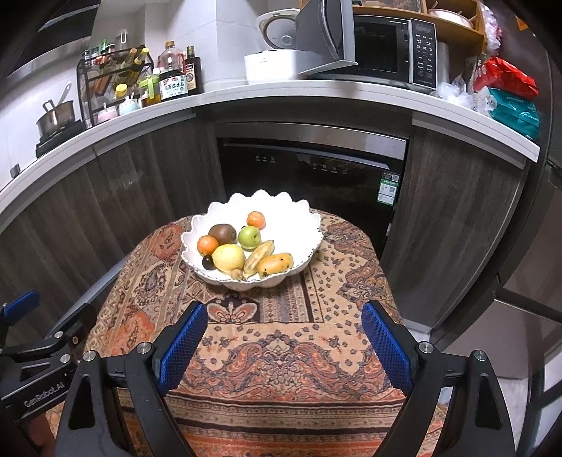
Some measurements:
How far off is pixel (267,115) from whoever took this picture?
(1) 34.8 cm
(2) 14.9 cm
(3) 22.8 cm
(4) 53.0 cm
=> 4
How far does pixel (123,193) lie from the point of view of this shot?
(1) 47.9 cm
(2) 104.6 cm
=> 1
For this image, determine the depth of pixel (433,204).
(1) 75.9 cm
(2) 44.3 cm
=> 2
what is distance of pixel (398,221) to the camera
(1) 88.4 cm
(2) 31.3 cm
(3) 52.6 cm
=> 3
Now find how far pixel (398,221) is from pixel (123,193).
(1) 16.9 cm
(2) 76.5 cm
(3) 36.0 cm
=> 2
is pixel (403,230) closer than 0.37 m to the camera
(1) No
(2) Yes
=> 1
